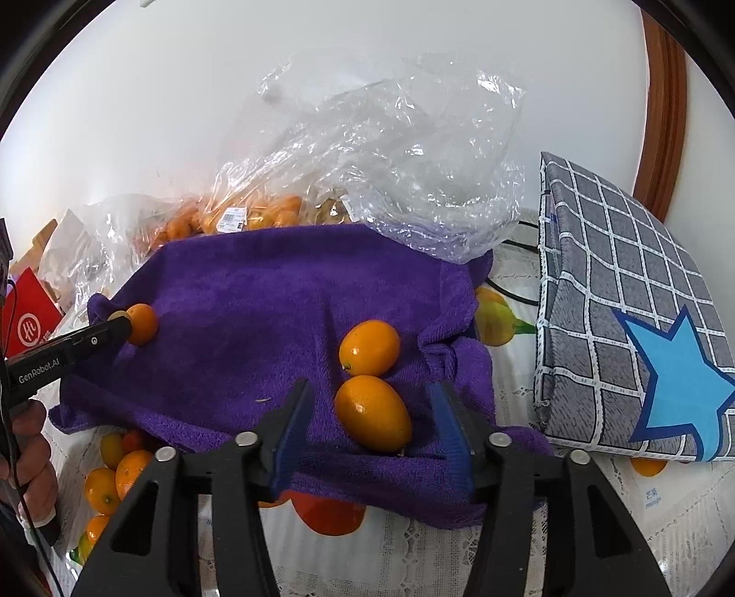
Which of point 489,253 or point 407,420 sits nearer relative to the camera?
point 407,420

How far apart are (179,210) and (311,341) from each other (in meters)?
0.356

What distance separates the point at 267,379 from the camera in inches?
6.62

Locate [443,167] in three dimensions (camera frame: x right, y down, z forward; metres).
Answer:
(0.065, -0.134, 0.231)

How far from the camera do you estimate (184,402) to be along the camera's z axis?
15.4 cm

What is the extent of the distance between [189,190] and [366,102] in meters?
0.352

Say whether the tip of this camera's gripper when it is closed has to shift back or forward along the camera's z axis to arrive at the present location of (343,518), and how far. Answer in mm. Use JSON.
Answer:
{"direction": "back", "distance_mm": 20}

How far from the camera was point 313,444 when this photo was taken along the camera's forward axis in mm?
135

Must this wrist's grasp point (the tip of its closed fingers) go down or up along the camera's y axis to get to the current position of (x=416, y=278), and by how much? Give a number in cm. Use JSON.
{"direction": "up", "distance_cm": 6.4}

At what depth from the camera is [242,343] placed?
0.632 ft

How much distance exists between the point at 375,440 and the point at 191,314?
204mm

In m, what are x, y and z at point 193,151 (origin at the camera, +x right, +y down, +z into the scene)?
(-0.306, -0.274, 0.353)

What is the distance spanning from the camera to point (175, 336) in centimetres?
20.0

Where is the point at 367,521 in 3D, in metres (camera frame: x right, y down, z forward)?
(-0.003, 0.099, 0.108)

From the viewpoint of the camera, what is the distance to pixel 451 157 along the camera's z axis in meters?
0.221

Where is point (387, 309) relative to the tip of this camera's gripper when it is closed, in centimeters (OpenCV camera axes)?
(1.0, -3.9, 8.1)

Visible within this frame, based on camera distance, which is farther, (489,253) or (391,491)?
(489,253)

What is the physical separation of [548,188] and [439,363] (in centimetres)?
23.9

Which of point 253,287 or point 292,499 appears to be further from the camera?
point 253,287

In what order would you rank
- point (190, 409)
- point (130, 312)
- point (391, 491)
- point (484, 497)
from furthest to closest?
point (130, 312) → point (190, 409) → point (391, 491) → point (484, 497)

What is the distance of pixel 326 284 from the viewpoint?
0.779 feet

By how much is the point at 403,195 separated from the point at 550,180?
164 mm

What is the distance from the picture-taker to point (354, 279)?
0.786ft

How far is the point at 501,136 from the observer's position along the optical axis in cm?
17.3

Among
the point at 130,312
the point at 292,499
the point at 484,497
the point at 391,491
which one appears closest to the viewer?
the point at 484,497

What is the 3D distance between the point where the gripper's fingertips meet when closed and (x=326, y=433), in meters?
0.040

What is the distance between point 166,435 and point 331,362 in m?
0.111
